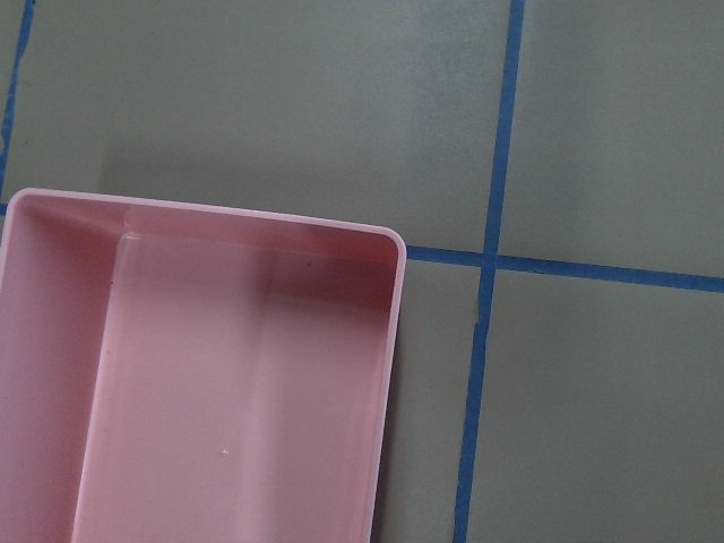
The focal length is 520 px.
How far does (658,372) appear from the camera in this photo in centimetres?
36.3

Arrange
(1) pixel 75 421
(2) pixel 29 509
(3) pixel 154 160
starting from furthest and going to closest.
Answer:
(3) pixel 154 160
(1) pixel 75 421
(2) pixel 29 509

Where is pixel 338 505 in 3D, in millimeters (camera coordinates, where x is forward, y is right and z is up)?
(380, -18, -171)

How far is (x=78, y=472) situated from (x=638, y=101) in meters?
0.503

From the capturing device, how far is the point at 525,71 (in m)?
0.391

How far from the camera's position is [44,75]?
0.441m

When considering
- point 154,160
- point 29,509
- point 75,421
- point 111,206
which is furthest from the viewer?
point 154,160

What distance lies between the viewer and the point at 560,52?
0.389 metres

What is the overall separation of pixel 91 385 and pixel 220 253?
0.141m

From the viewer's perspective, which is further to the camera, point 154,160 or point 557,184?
point 154,160

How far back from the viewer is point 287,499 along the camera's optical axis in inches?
15.15

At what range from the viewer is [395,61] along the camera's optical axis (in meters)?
0.404

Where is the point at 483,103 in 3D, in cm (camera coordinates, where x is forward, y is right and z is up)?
(39.3, 9.0, 12.5)

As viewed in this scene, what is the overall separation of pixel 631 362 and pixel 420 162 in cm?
20.8

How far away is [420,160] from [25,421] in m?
0.329

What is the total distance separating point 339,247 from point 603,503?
0.254 meters

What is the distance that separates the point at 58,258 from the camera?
359 millimetres

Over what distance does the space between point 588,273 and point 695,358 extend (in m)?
0.091

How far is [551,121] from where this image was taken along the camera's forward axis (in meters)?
0.386

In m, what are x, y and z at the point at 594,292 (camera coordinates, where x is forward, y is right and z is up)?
(0.373, 0.165, -0.016)

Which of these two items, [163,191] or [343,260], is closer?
[343,260]

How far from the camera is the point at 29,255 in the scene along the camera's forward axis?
1.097 ft

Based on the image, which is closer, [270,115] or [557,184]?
[557,184]
